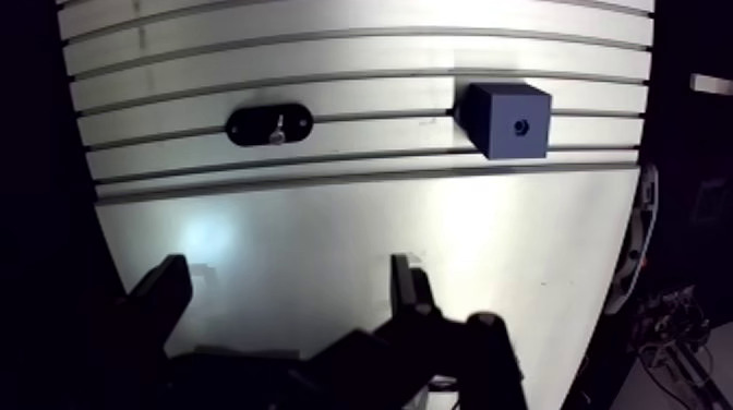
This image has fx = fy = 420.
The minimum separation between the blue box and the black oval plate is 16.9 cm.
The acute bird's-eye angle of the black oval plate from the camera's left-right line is 2°.
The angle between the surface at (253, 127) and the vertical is 85°.
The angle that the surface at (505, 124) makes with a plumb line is 88°.
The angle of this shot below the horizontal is 66°.
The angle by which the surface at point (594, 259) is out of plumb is 90°.
